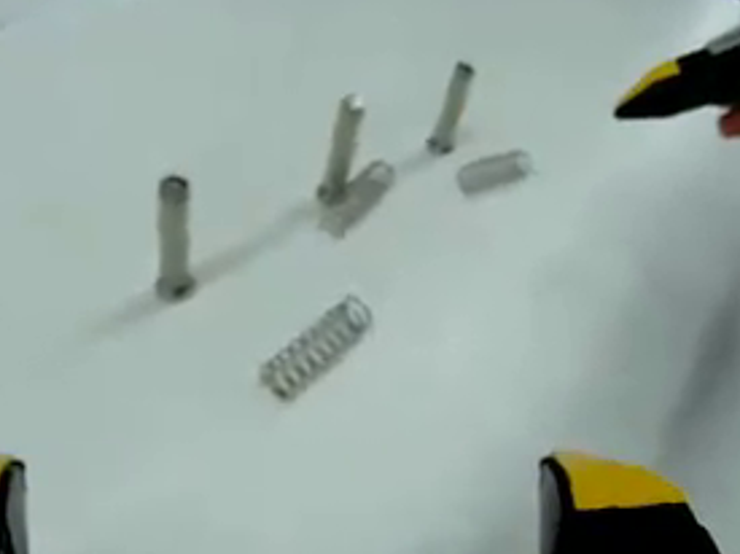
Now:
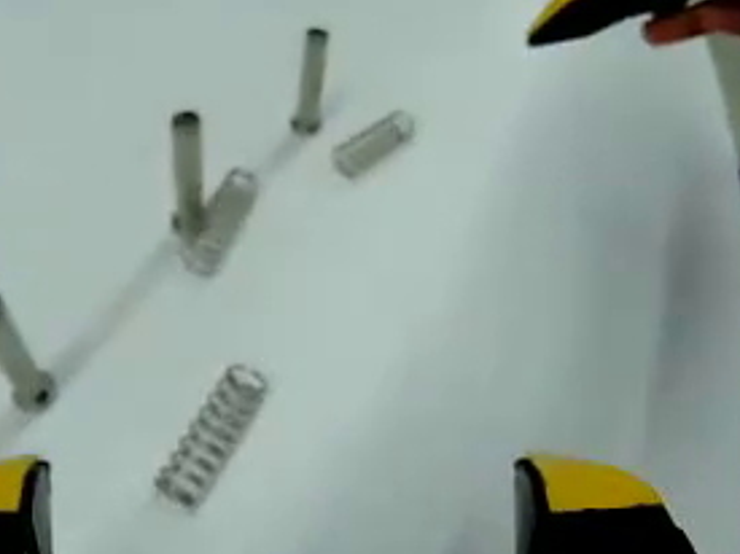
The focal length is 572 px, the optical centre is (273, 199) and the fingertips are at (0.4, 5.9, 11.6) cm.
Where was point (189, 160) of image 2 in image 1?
[346, 141]
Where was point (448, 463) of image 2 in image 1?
[502, 434]
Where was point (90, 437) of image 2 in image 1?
[212, 329]
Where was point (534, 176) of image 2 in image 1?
[618, 227]
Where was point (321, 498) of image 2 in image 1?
[391, 424]
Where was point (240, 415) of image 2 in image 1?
[340, 341]
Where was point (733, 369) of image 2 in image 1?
out of view
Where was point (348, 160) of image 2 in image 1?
[470, 179]
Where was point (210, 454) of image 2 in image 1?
[307, 365]
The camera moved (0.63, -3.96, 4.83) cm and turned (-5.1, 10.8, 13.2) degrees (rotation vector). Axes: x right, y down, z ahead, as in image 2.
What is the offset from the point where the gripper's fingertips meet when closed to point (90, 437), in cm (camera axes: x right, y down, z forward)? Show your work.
Same point in image 1: (212, 329)
Lens distortion: too large to triangulate
Estimated depth ≈ 17.7 cm
Right of the camera ≈ -6.3 cm
Down from the camera ≈ 8.2 cm
Offset = (right, down, depth) − fingertips = (-6.3, 8.2, 17.7) − (0.4, 5.9, 11.6) = (-6.7, 2.3, 6.1) cm
Between the fingers? no
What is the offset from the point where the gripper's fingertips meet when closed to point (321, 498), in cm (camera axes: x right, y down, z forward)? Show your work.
Same point in image 1: (391, 424)
Lens distortion: too large to triangulate
Estimated depth ≈ 16.9 cm
Right of the camera ≈ 1.6 cm
Down from the camera ≈ 9.8 cm
Offset = (right, down, depth) − fingertips = (1.6, 9.8, 16.9) − (0.4, 5.9, 11.6) = (1.2, 3.9, 5.3) cm
Between the fingers? no
